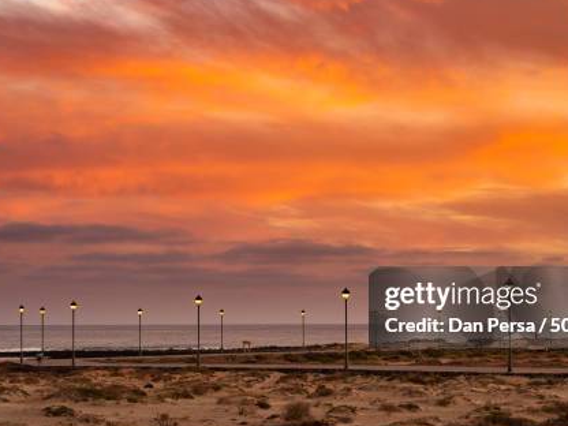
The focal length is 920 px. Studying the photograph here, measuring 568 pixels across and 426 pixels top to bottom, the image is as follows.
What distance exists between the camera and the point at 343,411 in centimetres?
3783

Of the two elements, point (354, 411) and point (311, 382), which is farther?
point (311, 382)

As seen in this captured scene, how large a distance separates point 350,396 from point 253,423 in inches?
436

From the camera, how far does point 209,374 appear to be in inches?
2235

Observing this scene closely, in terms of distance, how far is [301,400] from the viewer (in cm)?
4354

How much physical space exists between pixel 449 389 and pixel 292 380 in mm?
9856

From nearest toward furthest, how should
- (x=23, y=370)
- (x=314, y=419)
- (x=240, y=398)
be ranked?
1. (x=314, y=419)
2. (x=240, y=398)
3. (x=23, y=370)

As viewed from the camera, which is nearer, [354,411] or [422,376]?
[354,411]

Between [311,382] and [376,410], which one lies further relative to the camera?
[311,382]

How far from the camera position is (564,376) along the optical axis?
1975 inches

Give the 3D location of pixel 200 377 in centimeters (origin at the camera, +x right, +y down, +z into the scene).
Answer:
(-503, 986, 5522)

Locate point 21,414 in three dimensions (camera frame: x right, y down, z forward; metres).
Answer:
(-10.86, 8.33, 38.19)

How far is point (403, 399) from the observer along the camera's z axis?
143 ft

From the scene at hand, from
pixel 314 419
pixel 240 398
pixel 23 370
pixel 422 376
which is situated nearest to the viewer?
pixel 314 419

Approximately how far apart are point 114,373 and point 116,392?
14.4 m

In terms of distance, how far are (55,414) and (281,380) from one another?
17.8 m

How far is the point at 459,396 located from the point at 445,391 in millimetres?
2614

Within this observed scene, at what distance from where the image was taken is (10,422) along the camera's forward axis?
34.9m

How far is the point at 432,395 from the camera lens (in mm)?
44750

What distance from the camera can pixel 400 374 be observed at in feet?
171

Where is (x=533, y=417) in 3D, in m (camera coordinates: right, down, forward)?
(9.62, 7.88, 35.45)

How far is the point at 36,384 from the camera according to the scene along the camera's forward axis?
2085 inches

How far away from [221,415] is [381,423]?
7.15 m
